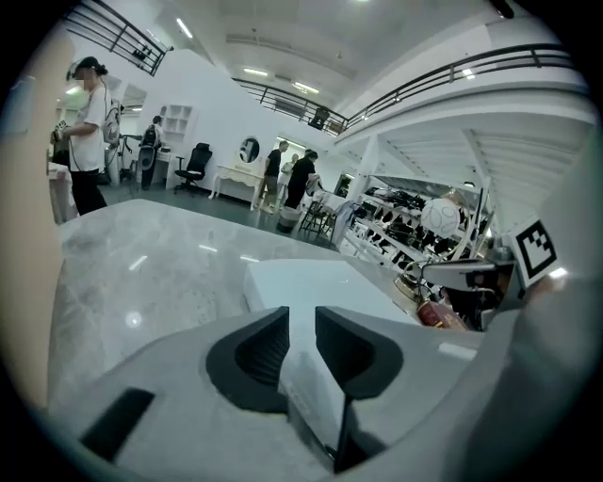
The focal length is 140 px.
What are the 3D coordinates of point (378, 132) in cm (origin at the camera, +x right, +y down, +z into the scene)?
(144.7, -193.4, 210.0)

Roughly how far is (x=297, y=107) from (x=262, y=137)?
2.348 m

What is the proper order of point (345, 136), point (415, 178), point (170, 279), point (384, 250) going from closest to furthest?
point (170, 279) → point (415, 178) → point (384, 250) → point (345, 136)

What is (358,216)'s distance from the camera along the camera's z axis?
242.9cm

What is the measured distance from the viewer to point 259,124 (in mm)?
2602

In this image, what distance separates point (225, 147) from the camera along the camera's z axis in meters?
2.617

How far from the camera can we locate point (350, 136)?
3.209m

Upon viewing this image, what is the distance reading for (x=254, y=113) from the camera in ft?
8.102

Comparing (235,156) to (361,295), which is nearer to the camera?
(361,295)

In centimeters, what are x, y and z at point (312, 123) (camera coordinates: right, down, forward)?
(40.8, -385.4, 412.0)

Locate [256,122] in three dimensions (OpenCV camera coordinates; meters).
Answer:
(-0.961, -2.498, 2.571)

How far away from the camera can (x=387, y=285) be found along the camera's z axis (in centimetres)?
44.4

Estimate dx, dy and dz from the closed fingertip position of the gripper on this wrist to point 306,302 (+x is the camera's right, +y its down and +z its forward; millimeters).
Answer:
(0, 32, 61)

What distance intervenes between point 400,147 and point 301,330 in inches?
154.14

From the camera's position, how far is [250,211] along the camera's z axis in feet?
9.433

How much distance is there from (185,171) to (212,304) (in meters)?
3.343

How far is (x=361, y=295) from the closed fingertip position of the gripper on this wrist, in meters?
0.165

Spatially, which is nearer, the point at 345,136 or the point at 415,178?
the point at 415,178

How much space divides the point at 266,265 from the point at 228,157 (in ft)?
11.254

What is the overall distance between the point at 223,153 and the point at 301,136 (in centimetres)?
266.1

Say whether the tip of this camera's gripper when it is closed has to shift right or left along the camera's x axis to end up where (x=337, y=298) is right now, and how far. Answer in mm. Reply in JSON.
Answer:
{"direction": "right", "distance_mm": 48}

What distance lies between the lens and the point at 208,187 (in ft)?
9.285

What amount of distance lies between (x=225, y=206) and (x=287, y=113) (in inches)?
152.06

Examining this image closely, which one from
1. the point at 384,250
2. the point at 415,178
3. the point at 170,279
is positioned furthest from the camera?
the point at 384,250

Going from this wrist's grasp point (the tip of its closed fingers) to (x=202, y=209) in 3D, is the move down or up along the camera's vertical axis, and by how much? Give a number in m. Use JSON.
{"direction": "up", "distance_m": 0.506}

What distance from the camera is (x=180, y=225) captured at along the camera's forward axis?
311 millimetres

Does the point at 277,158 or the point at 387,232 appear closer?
the point at 387,232
